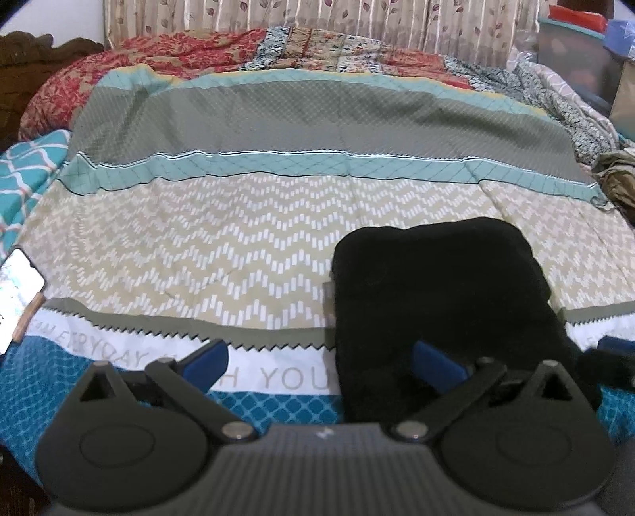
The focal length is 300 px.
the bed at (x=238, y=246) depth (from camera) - 30.7 cm.
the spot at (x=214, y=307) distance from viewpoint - 25.6 cm.
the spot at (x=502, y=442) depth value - 5.0 cm.
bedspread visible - Yes.
